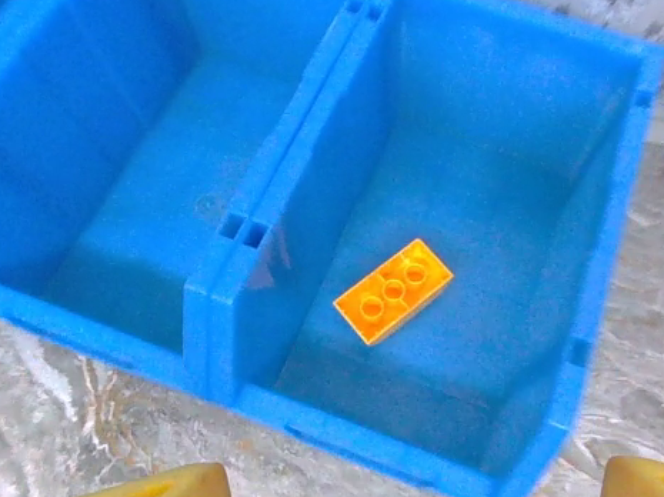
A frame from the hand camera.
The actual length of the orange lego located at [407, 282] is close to 6.4 centimetres.
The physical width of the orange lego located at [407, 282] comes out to 3.4 centimetres.
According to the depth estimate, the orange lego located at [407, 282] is 31.8 centimetres from the camera.
